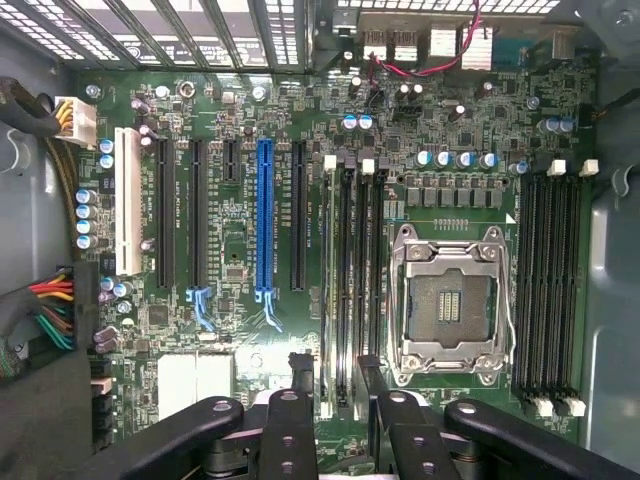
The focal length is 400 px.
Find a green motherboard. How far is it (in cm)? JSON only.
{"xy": [212, 112], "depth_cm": 24.0}
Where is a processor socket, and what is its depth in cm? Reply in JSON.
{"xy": [450, 315], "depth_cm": 24.8}
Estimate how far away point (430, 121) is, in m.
0.244
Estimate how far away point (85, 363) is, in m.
0.219
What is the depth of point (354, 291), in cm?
24.6
